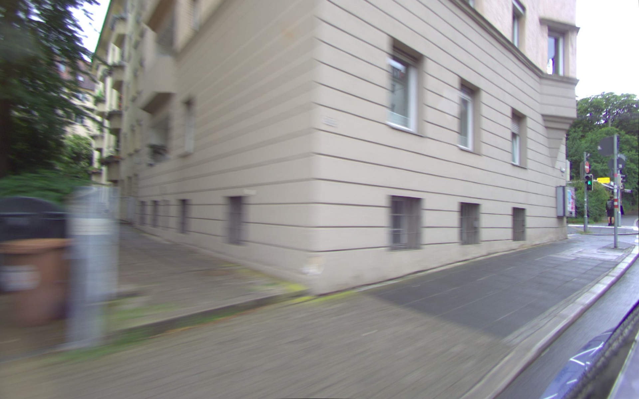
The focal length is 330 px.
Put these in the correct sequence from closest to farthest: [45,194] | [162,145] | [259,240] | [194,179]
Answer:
[259,240] → [194,179] → [45,194] → [162,145]

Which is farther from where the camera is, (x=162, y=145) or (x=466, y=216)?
(x=162, y=145)

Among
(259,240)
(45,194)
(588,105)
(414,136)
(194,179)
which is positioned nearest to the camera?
(259,240)

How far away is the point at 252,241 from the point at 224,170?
1.87m

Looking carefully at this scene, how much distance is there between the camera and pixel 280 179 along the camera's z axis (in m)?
5.34

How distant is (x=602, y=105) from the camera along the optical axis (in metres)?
41.2

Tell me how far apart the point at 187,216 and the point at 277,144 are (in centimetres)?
452

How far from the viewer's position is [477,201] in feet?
25.6

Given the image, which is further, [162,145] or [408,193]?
[162,145]

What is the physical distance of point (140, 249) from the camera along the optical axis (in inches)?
339

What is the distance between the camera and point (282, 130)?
212 inches

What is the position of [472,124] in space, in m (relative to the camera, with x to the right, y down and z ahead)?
(3.91, -1.70, 8.24)

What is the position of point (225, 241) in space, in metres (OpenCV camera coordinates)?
(-1.90, 0.92, 6.96)

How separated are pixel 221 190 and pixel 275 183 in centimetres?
215

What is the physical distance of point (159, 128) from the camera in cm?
1291

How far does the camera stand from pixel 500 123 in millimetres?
8652

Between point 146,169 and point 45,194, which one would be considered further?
point 146,169

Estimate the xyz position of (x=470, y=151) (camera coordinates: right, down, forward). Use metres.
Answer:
(3.55, -0.97, 7.57)

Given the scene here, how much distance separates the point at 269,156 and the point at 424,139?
305cm

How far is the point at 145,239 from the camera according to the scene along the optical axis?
33.6ft

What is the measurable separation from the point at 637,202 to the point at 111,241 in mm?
65254

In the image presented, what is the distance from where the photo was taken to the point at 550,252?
8.43 metres

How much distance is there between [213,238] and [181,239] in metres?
2.18
